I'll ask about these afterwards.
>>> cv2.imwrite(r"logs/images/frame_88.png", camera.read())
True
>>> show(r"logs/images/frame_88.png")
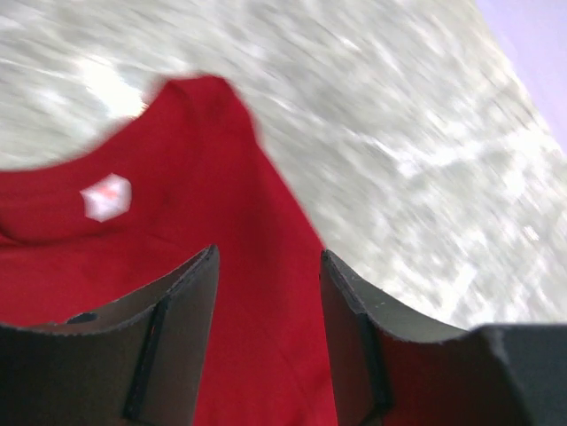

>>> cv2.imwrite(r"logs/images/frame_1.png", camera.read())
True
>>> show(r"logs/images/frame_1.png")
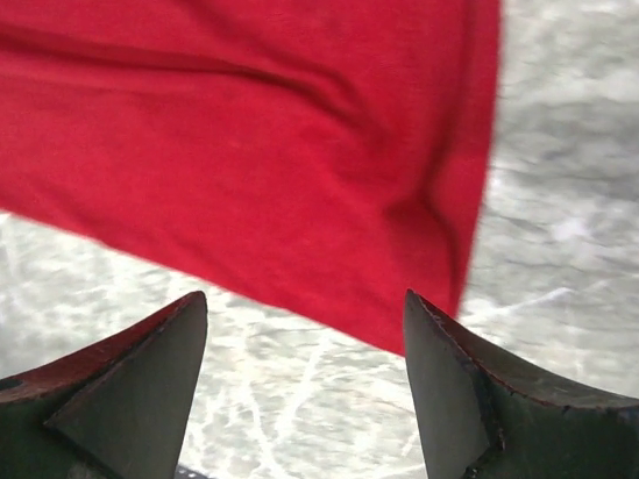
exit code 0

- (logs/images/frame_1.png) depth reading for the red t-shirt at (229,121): 22.0 centimeters
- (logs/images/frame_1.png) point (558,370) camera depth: 21.8 centimeters
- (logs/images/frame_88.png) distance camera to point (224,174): 26.2 centimeters
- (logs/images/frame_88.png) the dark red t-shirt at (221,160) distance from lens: 26.0 centimeters
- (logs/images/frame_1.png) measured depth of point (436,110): 18.1 centimeters
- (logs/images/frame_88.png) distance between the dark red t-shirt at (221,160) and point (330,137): 9.3 centimeters
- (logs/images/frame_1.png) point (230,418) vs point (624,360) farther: Point (230,418)
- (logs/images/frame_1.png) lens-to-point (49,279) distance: 36.2 centimeters
